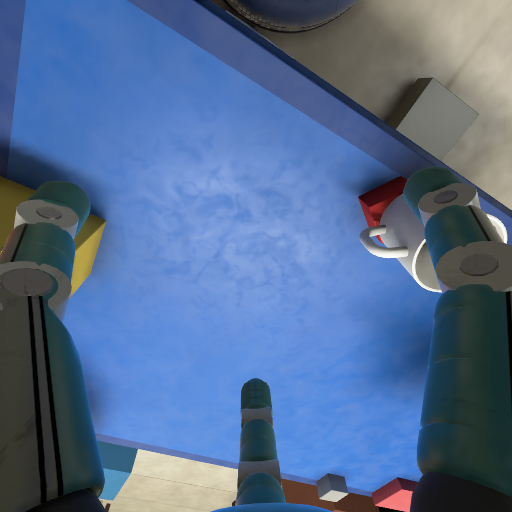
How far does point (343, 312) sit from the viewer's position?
49.1cm

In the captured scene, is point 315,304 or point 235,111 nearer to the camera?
point 235,111

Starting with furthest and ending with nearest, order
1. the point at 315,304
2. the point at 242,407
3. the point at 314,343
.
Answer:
the point at 314,343 → the point at 315,304 → the point at 242,407

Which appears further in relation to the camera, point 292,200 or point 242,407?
point 292,200

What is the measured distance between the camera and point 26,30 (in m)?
0.281

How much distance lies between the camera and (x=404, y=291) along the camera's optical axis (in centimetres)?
47.3

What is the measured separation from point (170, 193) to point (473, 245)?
1.156 feet

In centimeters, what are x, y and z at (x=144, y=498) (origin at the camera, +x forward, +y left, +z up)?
(250.5, 99.0, -215.4)

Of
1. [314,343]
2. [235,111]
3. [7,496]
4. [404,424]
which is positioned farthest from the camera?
[404,424]

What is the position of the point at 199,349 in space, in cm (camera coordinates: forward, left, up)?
(52.2, 10.5, -17.3)

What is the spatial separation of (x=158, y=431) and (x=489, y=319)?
76.6 cm

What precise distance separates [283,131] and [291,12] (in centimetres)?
60.6

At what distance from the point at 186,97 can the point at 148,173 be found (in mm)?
102

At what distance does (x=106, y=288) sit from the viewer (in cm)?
44.3

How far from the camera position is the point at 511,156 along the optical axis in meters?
1.105

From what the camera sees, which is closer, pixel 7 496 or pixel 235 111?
pixel 7 496

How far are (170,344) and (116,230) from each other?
0.232 meters

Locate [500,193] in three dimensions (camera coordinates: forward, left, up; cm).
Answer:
(118.2, -102.5, 26.2)

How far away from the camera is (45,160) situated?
0.343 m

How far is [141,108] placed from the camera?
320 millimetres

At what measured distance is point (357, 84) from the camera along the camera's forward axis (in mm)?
959

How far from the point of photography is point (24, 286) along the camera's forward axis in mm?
64

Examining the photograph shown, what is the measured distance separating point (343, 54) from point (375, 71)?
124 millimetres
